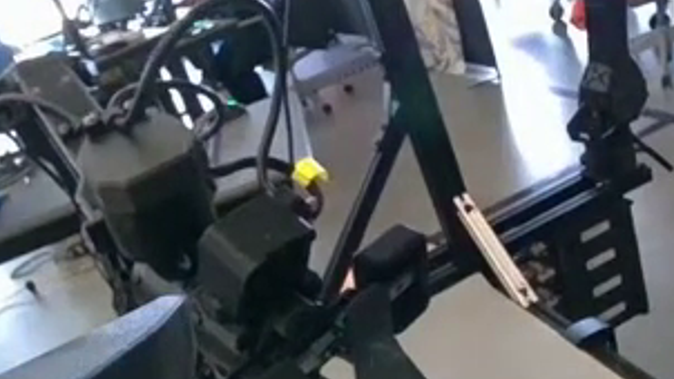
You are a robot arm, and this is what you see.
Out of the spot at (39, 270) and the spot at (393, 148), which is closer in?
The spot at (393, 148).
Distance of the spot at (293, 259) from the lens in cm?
36 cm.
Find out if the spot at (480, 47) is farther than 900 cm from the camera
No.
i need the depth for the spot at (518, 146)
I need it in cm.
336 cm.
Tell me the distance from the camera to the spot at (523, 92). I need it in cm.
400 cm.
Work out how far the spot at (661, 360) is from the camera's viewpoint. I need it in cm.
177 cm.
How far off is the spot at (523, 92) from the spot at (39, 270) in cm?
285 cm.
